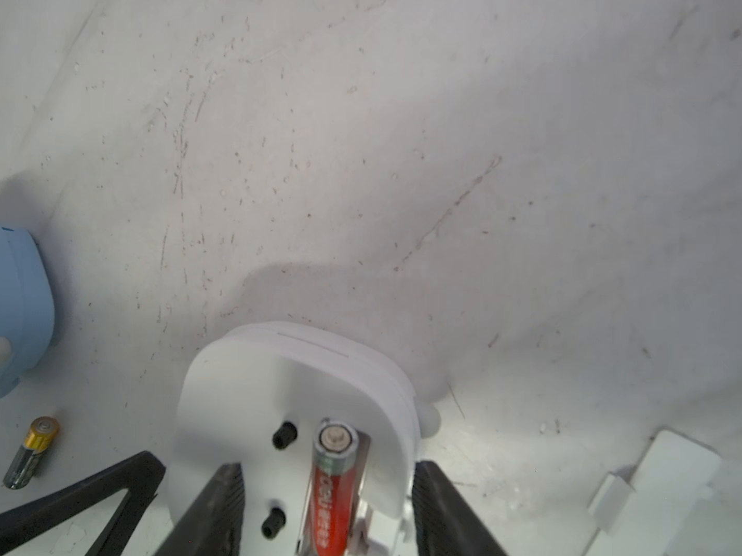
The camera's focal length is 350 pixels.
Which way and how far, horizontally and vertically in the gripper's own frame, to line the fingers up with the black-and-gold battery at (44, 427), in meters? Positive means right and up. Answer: [-0.171, -0.080]
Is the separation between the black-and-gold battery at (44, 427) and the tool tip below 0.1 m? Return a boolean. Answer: False
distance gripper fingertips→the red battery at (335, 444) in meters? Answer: 0.012
